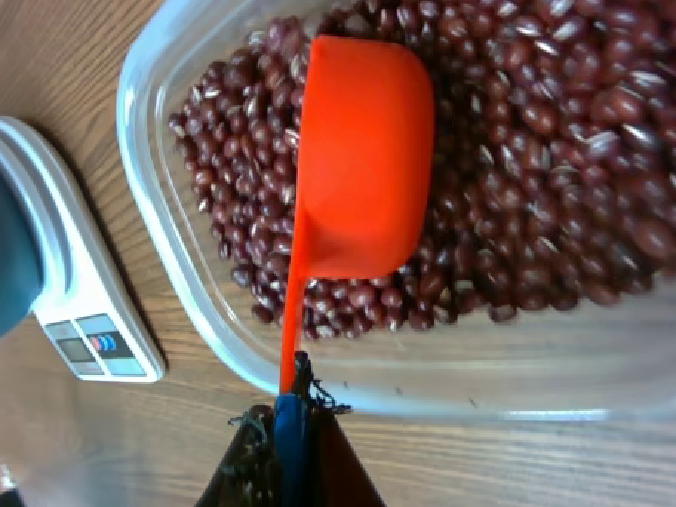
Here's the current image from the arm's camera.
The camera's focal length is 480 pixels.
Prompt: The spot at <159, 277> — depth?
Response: 30.8 cm.

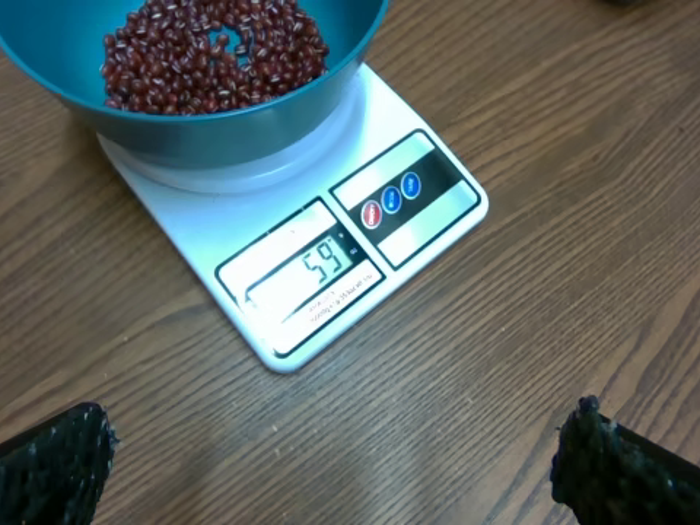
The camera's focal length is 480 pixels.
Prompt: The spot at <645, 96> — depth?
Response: 32.0 cm.

